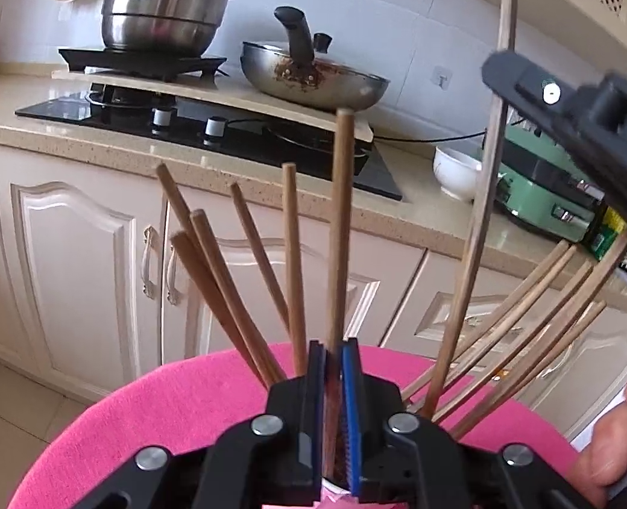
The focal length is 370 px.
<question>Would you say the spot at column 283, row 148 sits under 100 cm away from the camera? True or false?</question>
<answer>True.</answer>
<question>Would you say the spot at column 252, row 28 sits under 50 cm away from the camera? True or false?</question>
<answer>False.</answer>
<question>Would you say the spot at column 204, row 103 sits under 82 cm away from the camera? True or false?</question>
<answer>True.</answer>
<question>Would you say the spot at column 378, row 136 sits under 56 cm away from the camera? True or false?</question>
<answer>False.</answer>
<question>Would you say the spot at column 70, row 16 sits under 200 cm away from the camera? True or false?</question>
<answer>True.</answer>
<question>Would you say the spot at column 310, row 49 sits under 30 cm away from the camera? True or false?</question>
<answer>False.</answer>
